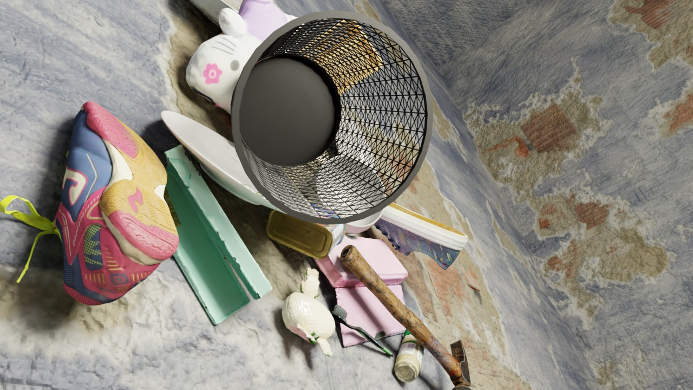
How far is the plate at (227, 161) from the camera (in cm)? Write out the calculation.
Opposite edges: (162, 111), (280, 210)
Physical span across the line of sight ~ 19.5 cm
Apparent span = sqrt((280 - 162)**2 + (210 - 111)**2) = 154 px
Focal length ~ 500 px
Distance from the camera = focal length * physical span / apparent span = 500 * 19.5 / 154 = 63.3 cm
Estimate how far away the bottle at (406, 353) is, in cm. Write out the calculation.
Opposite edges: (413, 336), (400, 381)
Physical span across the line of sight ~ 7.6 cm
Apparent span = sqrt((413 - 400)**2 + (381 - 336)**2) = 47 px
Distance from the camera = focal length * physical span / apparent span = 500 * 7.6 / 47 = 80.9 cm
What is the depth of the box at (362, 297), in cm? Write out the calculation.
Opposite edges: (350, 235), (384, 337)
Physical span across the line of sight ~ 17.5 cm
Apparent span = sqrt((384 - 350)**2 + (337 - 235)**2) = 108 px
Distance from the camera = focal length * physical span / apparent span = 500 * 17.5 / 108 = 81.0 cm
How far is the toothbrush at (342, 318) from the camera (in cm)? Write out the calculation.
Opposite edges: (334, 306), (389, 356)
Physical span across the line of sight ~ 10.7 cm
Apparent span = sqrt((389 - 334)**2 + (356 - 306)**2) = 74 px
Distance from the camera = focal length * physical span / apparent span = 500 * 10.7 / 74 = 72.3 cm
